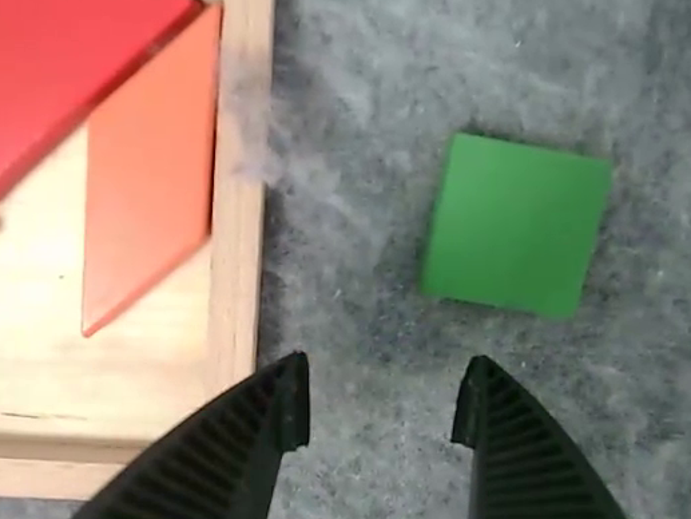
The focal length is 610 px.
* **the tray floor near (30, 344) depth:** 5.8 in.
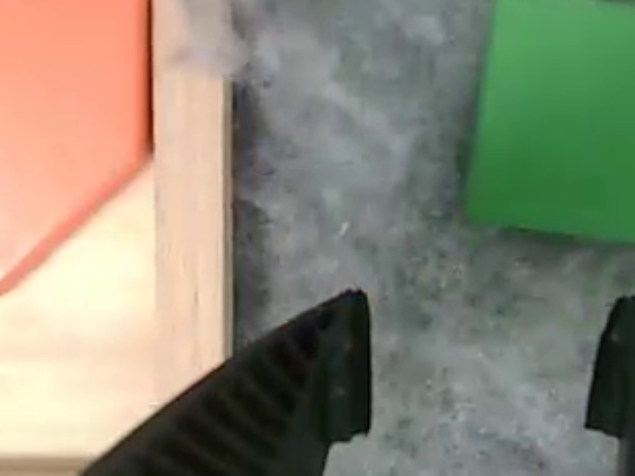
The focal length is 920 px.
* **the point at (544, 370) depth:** 6.3 in.
